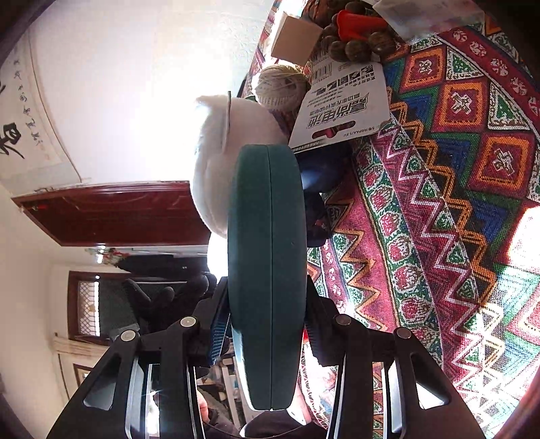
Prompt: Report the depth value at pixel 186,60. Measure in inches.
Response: 21.3 inches

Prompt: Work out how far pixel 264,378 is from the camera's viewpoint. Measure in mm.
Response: 87 millimetres

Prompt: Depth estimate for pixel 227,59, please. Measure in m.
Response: 0.569 metres

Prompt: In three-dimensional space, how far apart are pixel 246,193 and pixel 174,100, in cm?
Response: 84.4 centimetres

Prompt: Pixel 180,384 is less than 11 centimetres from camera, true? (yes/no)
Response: Yes

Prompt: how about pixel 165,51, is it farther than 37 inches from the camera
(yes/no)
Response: No

